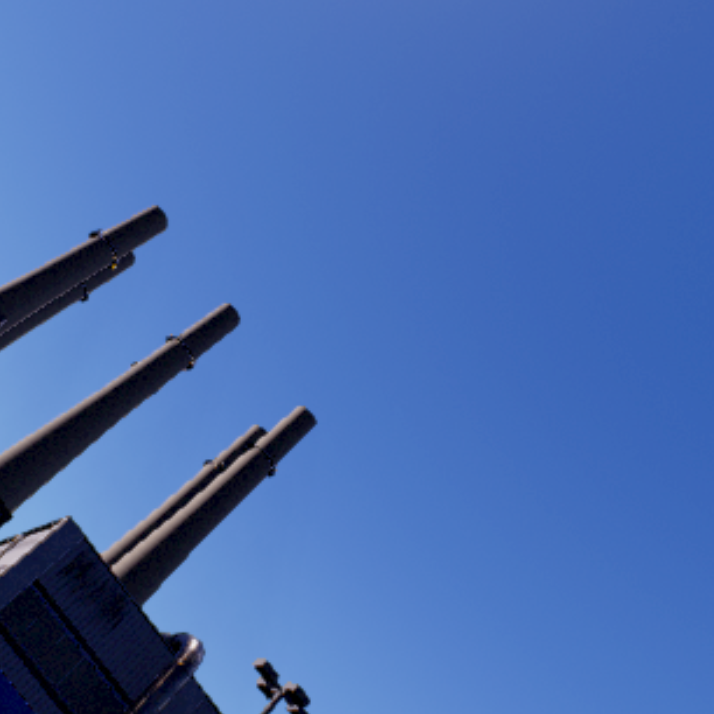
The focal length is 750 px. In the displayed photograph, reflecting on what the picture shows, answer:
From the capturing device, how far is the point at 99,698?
90.7ft

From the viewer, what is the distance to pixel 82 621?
1097 inches

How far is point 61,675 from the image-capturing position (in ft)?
88.8

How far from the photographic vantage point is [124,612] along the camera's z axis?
28.9m

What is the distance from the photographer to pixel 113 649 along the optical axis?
28284mm
